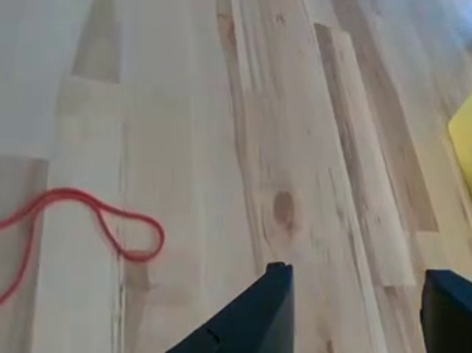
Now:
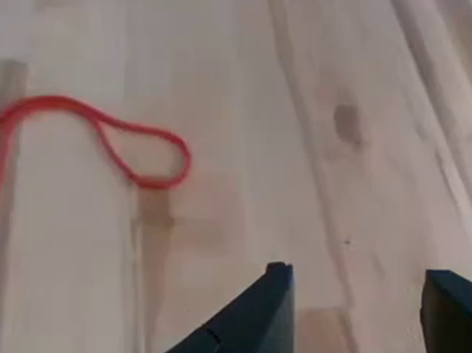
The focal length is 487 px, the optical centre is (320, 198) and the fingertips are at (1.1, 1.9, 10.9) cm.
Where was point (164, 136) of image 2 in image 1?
[145, 220]
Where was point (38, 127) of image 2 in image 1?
[56, 213]
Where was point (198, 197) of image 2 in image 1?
[168, 267]
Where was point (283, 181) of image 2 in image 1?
[230, 256]
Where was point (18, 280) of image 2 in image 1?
[41, 328]
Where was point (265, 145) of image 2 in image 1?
[219, 227]
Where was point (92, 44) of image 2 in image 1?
[96, 144]
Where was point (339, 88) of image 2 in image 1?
[280, 178]
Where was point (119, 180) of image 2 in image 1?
[111, 254]
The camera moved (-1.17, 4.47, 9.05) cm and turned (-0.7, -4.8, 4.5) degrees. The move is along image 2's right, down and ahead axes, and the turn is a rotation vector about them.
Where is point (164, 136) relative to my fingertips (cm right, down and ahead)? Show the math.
Match in image 1: (145, 220)
Lens distortion: small
With the camera's turn undone = (145, 220) rotated by (0.7, 4.8, -4.5) degrees = (192, 225)
Shift in y = 225 - 136 = 89 px
Pixels from centre = 225 - 198 = 27 px
Depth = (focal length * move down - pixels from centre * move ahead) / shift = (487 * 4.47 - 27 * 9.05) / 89 = (2176.89 - 244.35) / 89 = 1932.54 / 89 = 21.7 cm
Right of the camera = (x - centre x) * depth / focal length = (164 - 320) * 21.7 / 487 = -7.0 cm
Down from the camera = (y - centre y) * depth / focal length = (136 - 198) * 21.7 / 487 = -2.8 cm
From the fingertips = (right, down, depth) - fingertips = (-7.0, -2.8, 21.7) - (1.1, 1.9, 10.9) = (-8.1, -4.7, 10.8) cm
Between the fingers? no
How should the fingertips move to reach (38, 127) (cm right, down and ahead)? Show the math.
Match in image 1: (56, 213)
Lens distortion: small
With the camera's turn undone = (56, 213) rotated by (0.7, 4.8, -4.5) degrees = (108, 225)
Shift in y = 225 - 127 = 98 px
Pixels from centre = 225 - 198 = 27 px
Depth = (focal length * move down - pixels from centre * move ahead) / shift = (487 * 4.47 - 27 * 9.05) / 98 = (2176.89 - 244.35) / 98 = 1932.54 / 98 = 19.7 cm
Right of the camera = (x - centre x) * depth / focal length = (38 - 320) * 19.7 / 487 = -11.4 cm
Down from the camera = (y - centre y) * depth / focal length = (127 - 198) * 19.7 / 487 = -2.9 cm
From the fingertips = (right, down, depth) - fingertips = (-11.4, -2.9, 19.7) - (1.1, 1.9, 10.9) = (-12.5, -4.8, 8.8) cm
Between the fingers? no
